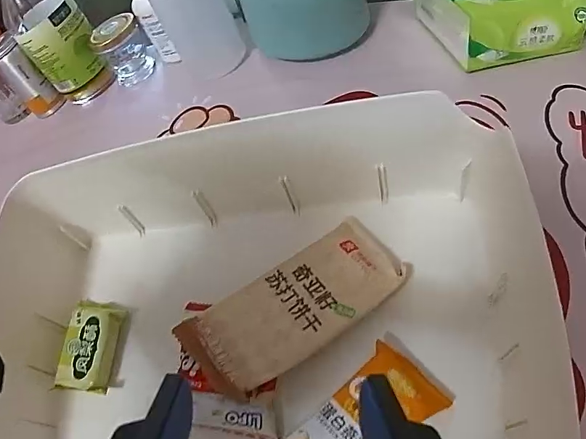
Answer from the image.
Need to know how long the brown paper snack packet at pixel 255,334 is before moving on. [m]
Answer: Around 0.125 m long.
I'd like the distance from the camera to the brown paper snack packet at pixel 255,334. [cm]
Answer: 24.1 cm.
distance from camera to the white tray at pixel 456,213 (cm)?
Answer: Depth: 26.2 cm.
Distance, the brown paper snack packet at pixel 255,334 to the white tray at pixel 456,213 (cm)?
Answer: That's roughly 14.5 cm.
